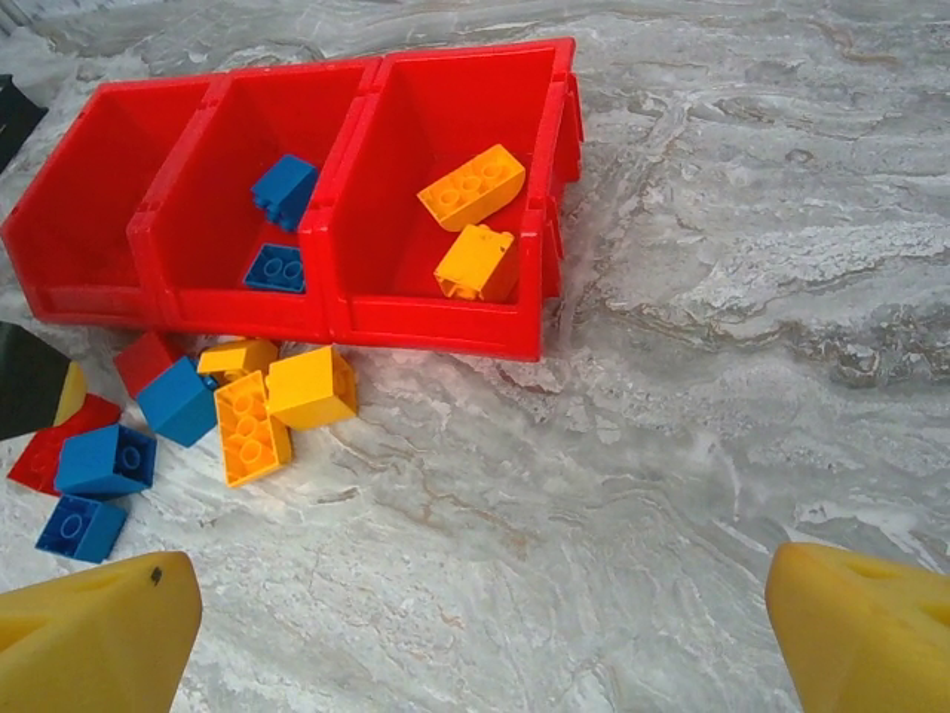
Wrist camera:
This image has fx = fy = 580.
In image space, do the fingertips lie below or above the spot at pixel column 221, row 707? Above.
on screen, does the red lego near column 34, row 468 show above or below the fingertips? Above.
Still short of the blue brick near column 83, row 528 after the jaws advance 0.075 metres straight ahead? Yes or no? Yes.
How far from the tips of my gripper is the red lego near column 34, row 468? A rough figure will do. Approximately 0.38 metres.
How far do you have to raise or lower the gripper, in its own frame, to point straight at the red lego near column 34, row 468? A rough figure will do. 0.14 metres down.
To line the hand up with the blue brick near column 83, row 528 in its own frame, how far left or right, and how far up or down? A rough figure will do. 0.22 metres to the left / 0.15 metres down.
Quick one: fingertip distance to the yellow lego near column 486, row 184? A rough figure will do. 0.31 metres.
